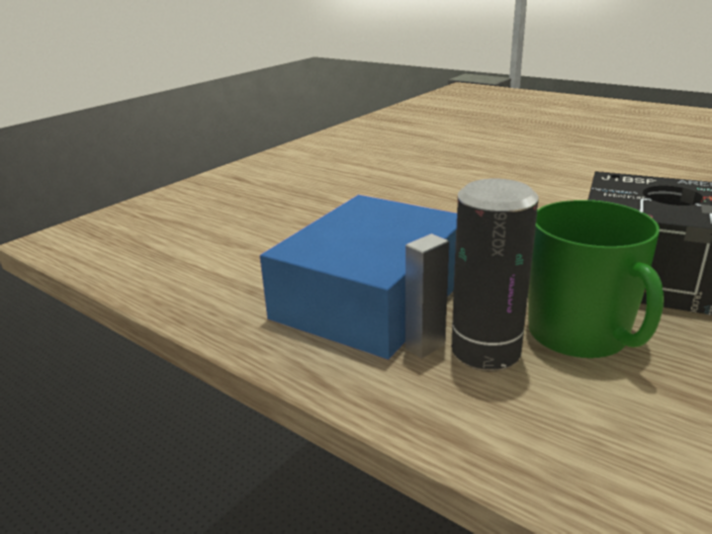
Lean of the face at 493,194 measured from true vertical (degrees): 90 degrees
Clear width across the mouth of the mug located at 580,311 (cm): 8.4 centimetres
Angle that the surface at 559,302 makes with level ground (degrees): 87 degrees
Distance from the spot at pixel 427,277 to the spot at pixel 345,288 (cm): 6.4 centimetres
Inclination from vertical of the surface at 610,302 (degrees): 3 degrees
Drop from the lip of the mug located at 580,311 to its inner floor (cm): 9.4 centimetres
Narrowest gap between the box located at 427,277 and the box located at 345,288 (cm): 0.4 centimetres
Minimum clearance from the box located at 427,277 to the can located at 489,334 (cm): 0.5 centimetres
